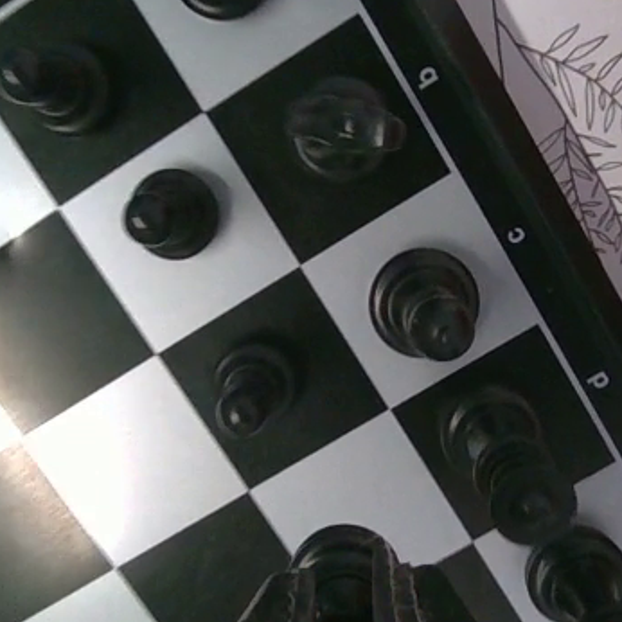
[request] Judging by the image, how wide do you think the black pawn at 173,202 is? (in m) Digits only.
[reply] 0.016
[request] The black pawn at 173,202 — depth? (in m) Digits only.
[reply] 0.132
